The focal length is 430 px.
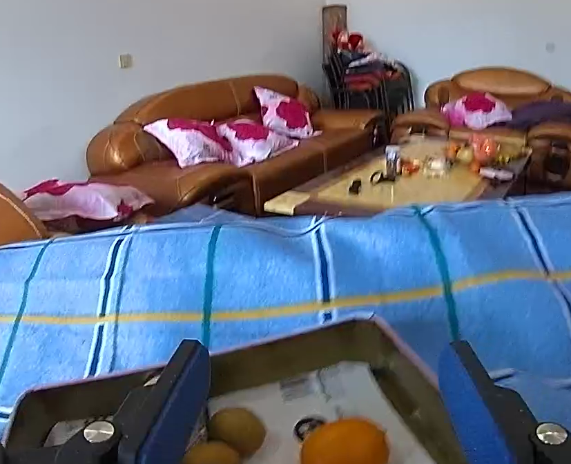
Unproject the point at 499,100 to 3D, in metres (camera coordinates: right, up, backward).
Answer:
(1.759, 1.107, -3.090)

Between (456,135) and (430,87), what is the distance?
96.9 cm

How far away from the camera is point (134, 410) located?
0.08 meters

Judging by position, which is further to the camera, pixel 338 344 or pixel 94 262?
pixel 94 262

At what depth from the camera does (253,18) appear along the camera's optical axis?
329.4 centimetres

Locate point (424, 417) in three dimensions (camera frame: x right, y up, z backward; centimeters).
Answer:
(6.5, -8.9, -18.3)

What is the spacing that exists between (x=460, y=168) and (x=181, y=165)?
132.4cm

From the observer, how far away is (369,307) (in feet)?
0.85

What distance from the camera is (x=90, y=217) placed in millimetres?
1282

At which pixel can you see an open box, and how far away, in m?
(400,375), 0.200 m

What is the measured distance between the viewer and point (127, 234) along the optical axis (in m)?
0.33

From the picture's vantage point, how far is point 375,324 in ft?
0.70

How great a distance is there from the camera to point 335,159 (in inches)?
107.91

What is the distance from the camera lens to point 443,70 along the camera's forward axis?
3.68 m

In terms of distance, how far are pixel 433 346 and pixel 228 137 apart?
231.9 cm

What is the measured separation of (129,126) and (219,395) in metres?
2.36

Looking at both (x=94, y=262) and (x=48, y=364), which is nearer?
(x=48, y=364)

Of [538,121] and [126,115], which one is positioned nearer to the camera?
[126,115]
